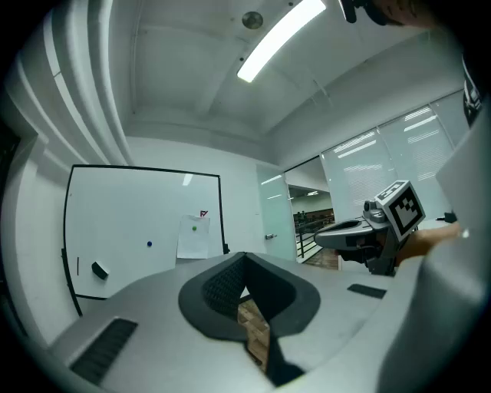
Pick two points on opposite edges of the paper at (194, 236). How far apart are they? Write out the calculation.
Real size ≈ 22.5 cm
Endpoints: (178, 236), (210, 237)
Size in the image = √((210 − 178)² + (237 − 236)²) = 32 px
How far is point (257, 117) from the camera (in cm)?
233.4
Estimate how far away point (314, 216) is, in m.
2.46
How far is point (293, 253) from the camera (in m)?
2.33
